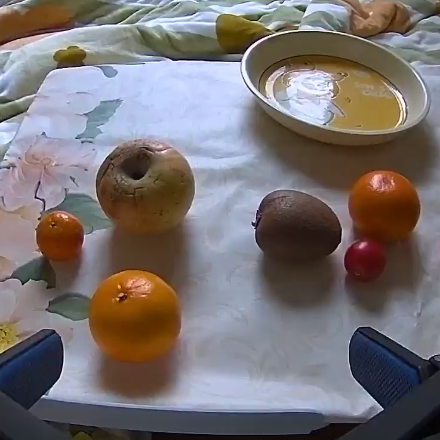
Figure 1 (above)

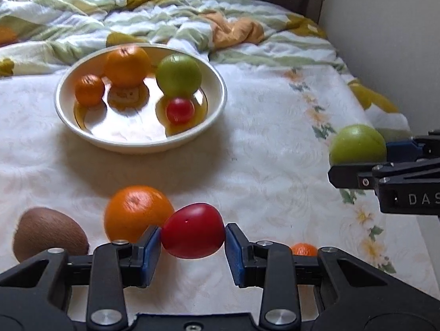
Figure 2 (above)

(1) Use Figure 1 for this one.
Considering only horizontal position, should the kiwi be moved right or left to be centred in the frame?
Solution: left
